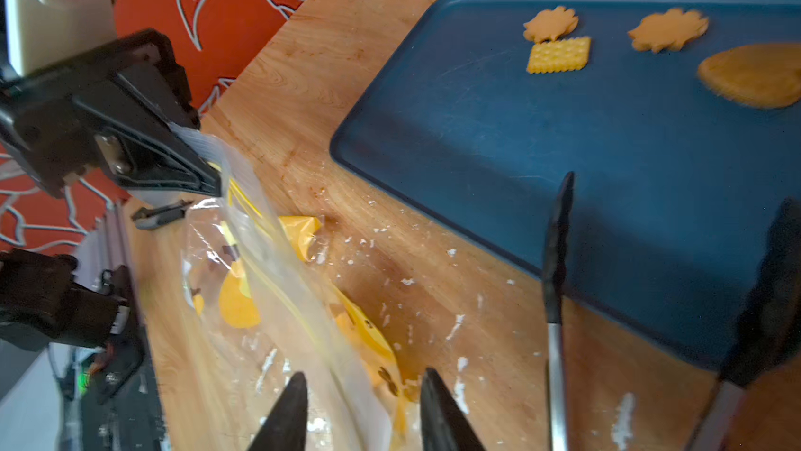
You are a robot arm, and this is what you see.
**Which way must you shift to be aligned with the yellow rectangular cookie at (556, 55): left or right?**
It's right for the yellow rectangular cookie at (556, 55).

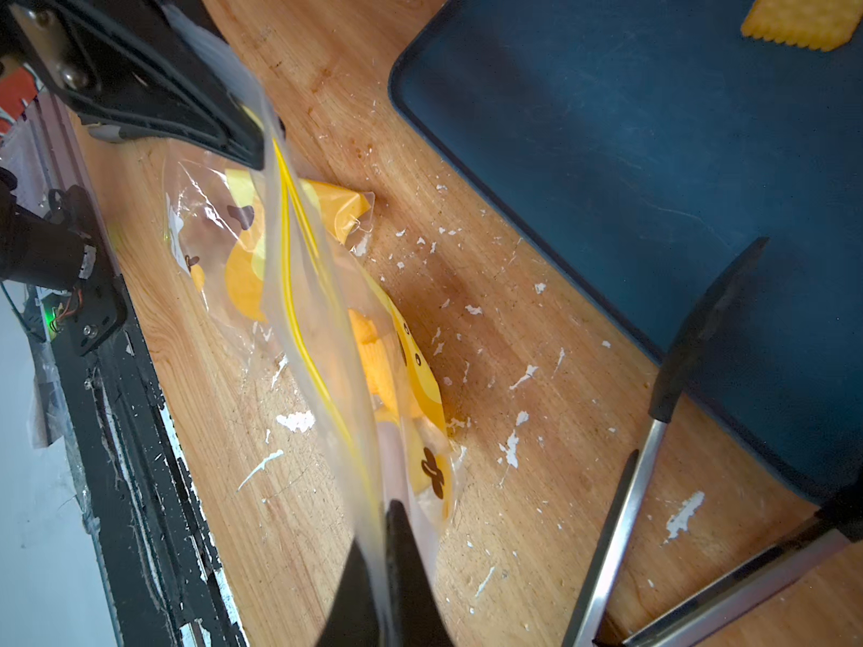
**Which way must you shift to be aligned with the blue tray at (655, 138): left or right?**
It's right for the blue tray at (655, 138).

